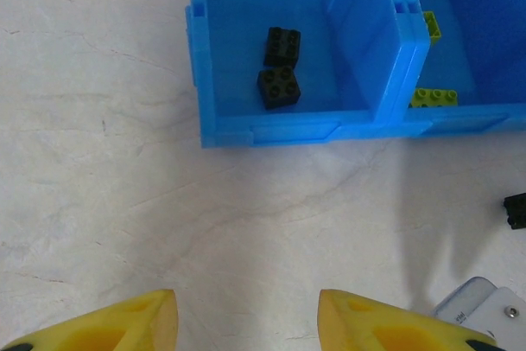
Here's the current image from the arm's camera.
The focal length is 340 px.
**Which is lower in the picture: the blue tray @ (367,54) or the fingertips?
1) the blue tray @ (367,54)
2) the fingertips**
2

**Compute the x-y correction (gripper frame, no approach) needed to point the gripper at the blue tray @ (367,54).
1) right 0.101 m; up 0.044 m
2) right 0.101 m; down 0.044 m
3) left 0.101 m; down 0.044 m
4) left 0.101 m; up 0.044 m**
1

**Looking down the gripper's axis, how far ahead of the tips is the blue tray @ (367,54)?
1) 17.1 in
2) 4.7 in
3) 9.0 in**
3

